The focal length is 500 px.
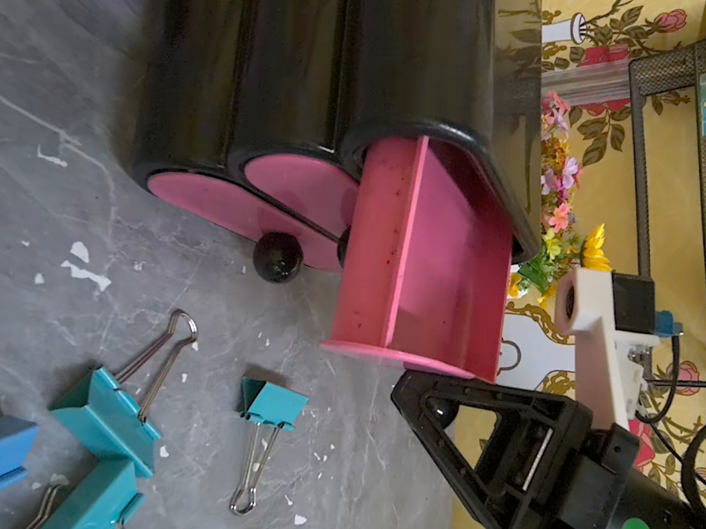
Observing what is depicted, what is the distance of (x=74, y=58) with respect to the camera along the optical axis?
0.257m

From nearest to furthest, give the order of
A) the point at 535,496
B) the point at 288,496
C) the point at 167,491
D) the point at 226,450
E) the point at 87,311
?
the point at 535,496, the point at 87,311, the point at 167,491, the point at 226,450, the point at 288,496

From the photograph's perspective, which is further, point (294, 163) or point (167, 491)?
point (167, 491)

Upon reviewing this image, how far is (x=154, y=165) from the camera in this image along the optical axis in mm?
255

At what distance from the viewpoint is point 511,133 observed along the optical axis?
24.2 centimetres

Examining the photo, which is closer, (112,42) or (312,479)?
(112,42)

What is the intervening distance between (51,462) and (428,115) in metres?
0.212

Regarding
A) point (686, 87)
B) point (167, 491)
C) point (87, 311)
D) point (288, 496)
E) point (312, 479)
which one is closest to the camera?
point (87, 311)

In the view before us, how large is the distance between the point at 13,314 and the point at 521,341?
0.689 metres

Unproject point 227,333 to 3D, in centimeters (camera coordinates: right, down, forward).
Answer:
(-7.6, 4.2, 33.3)

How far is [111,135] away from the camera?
0.270m

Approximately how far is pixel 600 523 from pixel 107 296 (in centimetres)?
24.4

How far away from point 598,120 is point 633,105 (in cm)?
10.7

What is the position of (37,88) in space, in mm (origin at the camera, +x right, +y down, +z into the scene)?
(-132, -70, 242)

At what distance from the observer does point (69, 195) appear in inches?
9.86

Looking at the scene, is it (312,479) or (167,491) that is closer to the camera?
(167,491)

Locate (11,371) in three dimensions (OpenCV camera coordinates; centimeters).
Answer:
(-13.6, 4.1, 22.6)

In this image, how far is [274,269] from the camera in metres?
0.319

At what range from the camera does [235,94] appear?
0.812 feet

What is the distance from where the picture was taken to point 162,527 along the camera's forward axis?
0.283 metres

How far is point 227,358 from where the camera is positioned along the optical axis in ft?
1.083

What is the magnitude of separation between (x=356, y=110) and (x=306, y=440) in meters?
0.273

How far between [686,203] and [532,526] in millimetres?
695
